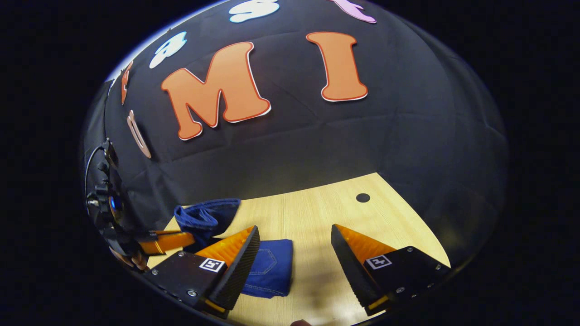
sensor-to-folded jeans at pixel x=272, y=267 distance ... 31.3 cm.
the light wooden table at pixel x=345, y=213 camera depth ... 43.7 cm.
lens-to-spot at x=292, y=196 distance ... 59.8 cm.
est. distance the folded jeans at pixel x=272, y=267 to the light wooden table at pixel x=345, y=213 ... 28.6 cm.
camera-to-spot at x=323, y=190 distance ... 57.1 cm.
